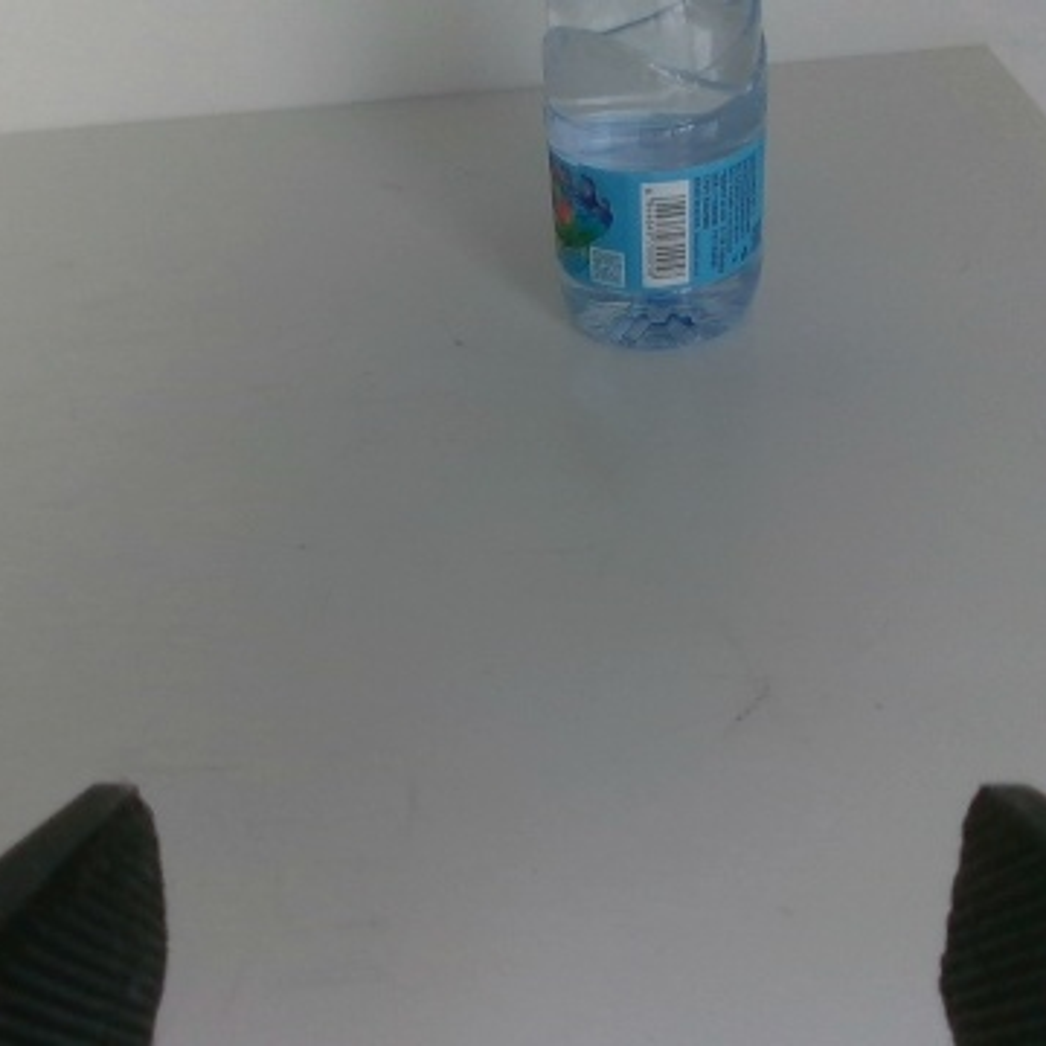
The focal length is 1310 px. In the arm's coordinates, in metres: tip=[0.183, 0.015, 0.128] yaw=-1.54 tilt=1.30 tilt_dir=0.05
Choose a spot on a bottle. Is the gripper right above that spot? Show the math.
Bottle: at (655, 68)
Spot straight below the gripper: below the image
Offset right in the image ~ 0.037 m
Offset up in the image ~ 0.288 m
Image right, in the arm's axes = (cos(yaw), sin(yaw)) = (cos(-1.54), sin(-1.54)) = (0.031, -1.000)
Image up, in the arm's axes = (-sin(yaw), cos(yaw)) = (1.000, 0.031)
Move = offset right * image right + offset up * image up = 0.037 * (0.031, -1.000) + 0.288 * (1.000, 0.031) = (0.289, -0.028) m
Goal = tip + move = (0.183, 0.015) + (0.289, -0.028) = (0.472, -0.013) m
Distance to move = sqrt(0.289**2 + (-0.028)**2) = 0.290 m
Lined up (within 0.02 m)? 0.290 >= 0.02, so no
